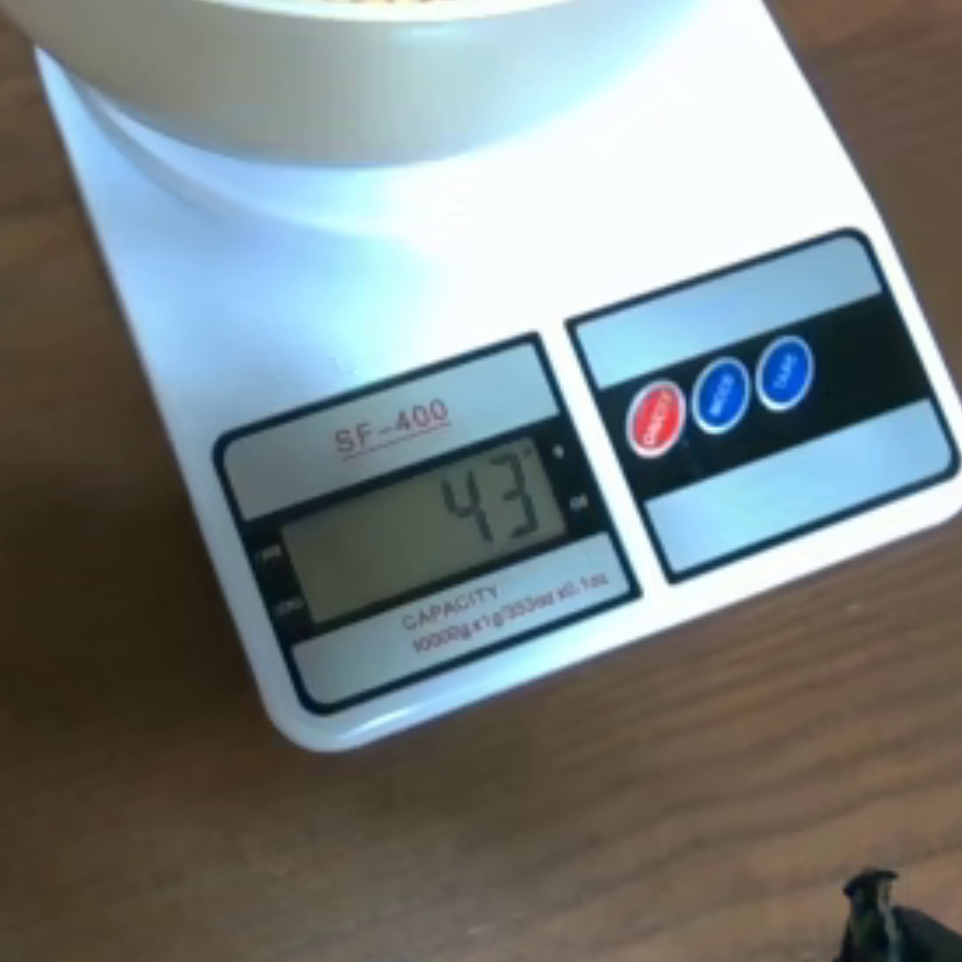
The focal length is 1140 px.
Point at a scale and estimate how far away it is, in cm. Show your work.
Pixel: (554, 393)
Edge pixels: (164, 416), (855, 168)
Span in the image = √((855 - 164)² + (416 - 168)²) = 734 px
Actual span ≈ 15.1 cm
Distance from the camera = focal length · actual span / span in the image = 1140 · 15.1 / 734 = 23.5 cm
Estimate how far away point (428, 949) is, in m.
0.212
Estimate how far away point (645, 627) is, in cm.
21.7
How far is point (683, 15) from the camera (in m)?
0.173
